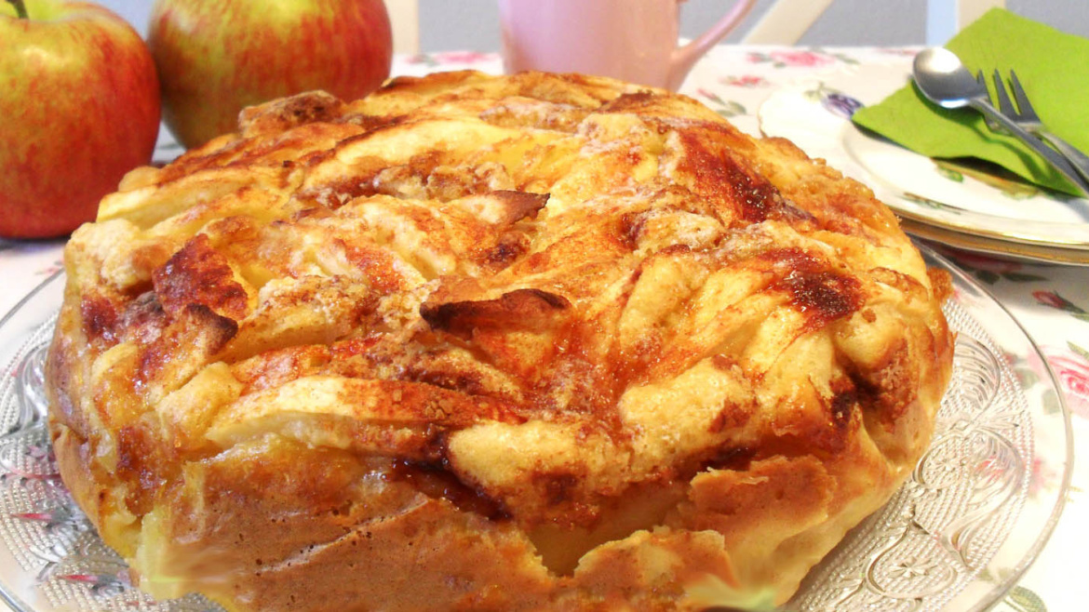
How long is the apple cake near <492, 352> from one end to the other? Maybe 22.5cm.
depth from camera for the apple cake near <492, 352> About 35.0cm from the camera.
